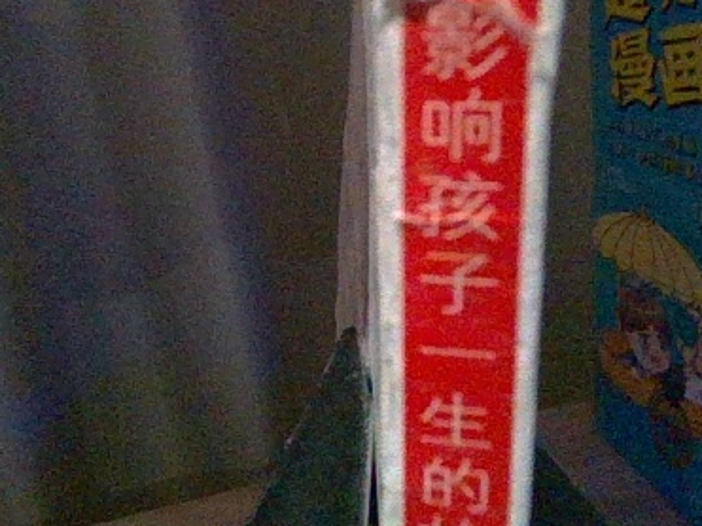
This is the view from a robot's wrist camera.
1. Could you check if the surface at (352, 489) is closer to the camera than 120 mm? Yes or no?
Yes.
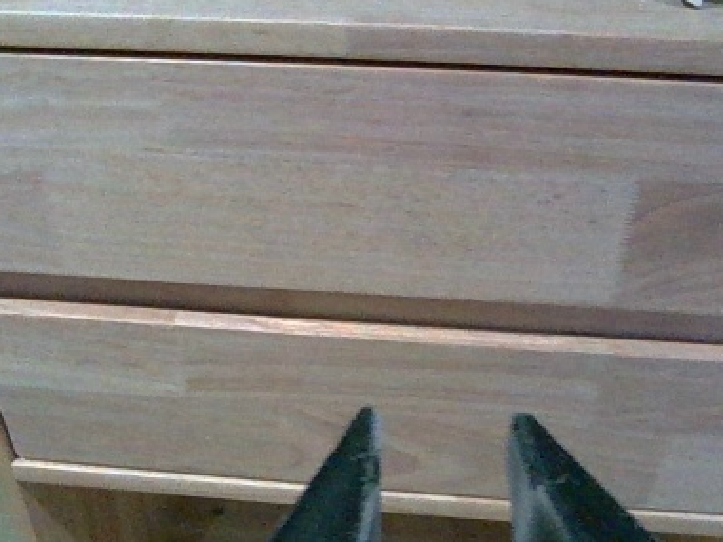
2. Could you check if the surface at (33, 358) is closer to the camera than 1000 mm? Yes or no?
Yes.
